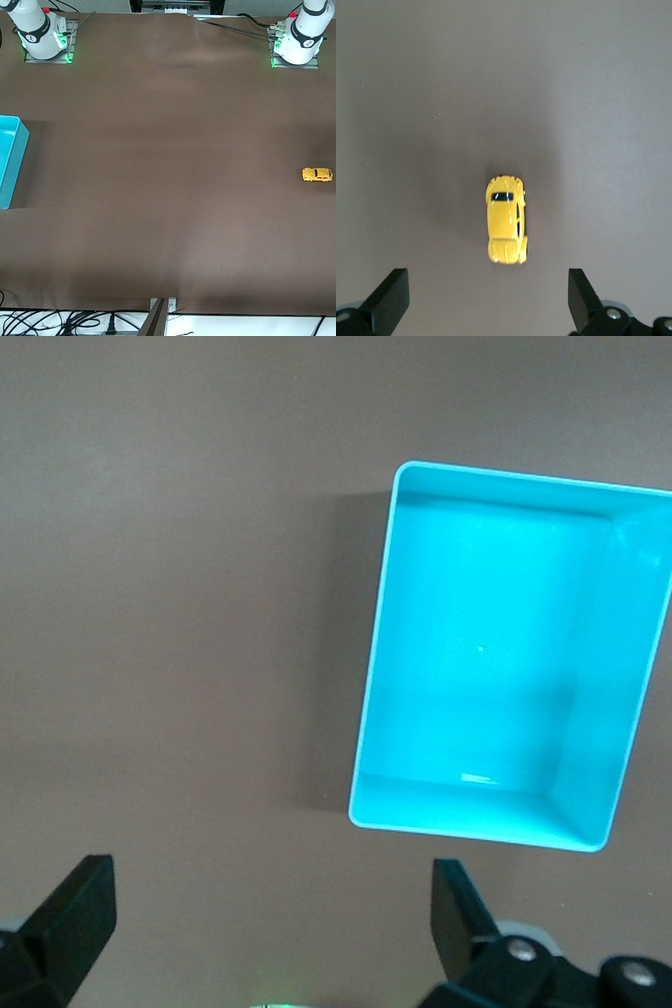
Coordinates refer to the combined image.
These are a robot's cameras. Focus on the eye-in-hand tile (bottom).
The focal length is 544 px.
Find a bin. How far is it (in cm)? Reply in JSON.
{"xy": [517, 679], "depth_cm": 56.4}
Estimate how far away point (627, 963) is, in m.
0.098
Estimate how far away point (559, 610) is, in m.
0.547
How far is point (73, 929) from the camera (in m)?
0.124
